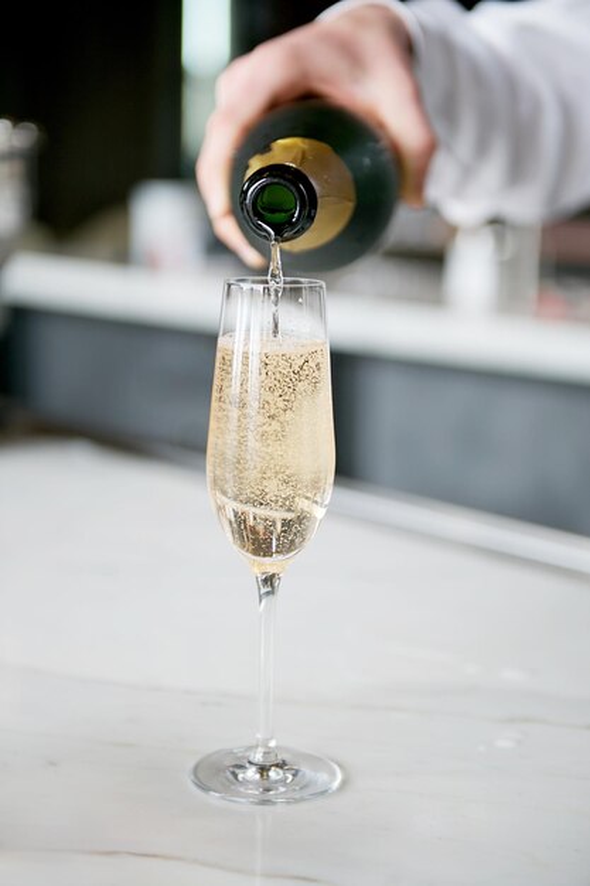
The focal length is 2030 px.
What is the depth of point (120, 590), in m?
1.15
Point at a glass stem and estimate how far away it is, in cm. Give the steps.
Position in the image: (266, 671)
Endpoints: (265, 764), (268, 572)
Size in the image = sqrt((268 - 265)^2 + (764 - 572)^2) = 192 px
Physical size ≈ 8.4 cm
Depth = focal length * physical size / size in the image = 2030 * 8.4 / 192 = 88.8 cm
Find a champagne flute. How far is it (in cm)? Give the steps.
Position in the image: (269, 494)
Endpoints: (265, 800), (273, 290)
Size in the image = sqrt((273 - 265)^2 + (800 - 290)^2) = 510 px
Physical size ≈ 21.7 cm
Depth = focal length * physical size / size in the image = 2030 * 21.7 / 510 = 86.4 cm
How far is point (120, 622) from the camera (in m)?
1.08
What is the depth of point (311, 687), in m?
0.99
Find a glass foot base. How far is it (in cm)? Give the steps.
Position in the image: (266, 777)
Endpoints: (191, 774), (341, 777)
Size in the image = sqrt((341 - 191)^2 + (777 - 774)^2) = 150 px
Physical size ≈ 6.5 cm
Depth = focal length * physical size / size in the image = 2030 * 6.5 / 150 = 88.0 cm
